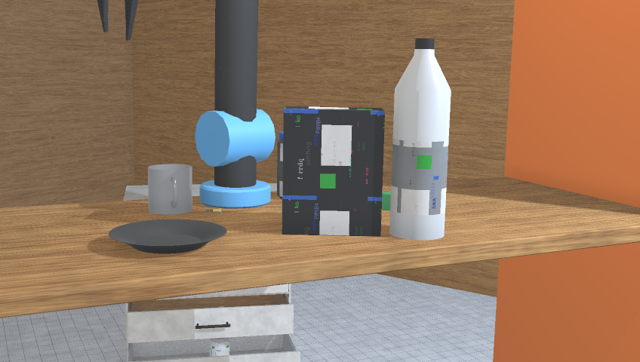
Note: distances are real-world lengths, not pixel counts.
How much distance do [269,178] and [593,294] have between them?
2.997m

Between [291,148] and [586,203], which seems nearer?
[291,148]

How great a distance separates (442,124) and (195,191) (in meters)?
1.930

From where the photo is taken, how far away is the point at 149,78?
4.890 meters

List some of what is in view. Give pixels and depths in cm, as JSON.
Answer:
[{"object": "plate", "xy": [167, 234], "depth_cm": 116.3}, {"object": "bottle", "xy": [420, 148], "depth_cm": 115.6}]

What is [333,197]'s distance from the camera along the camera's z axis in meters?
1.187

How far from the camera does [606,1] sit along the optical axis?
153.0cm

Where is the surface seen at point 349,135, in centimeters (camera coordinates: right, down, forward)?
(4.5, -7.1, 117.1)

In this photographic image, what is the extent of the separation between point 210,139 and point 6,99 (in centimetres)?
323.0

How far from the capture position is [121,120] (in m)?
4.926

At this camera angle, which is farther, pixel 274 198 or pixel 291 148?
pixel 274 198

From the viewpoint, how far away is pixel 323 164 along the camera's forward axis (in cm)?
117.8

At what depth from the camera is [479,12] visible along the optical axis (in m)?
3.634

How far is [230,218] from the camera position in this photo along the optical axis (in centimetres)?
130.9

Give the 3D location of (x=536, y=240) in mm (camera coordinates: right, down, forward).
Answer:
(350, 97, 1219)

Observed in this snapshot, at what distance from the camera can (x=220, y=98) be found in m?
1.391

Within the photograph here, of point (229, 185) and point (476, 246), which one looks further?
point (229, 185)

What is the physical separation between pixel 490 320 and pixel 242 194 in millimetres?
2331
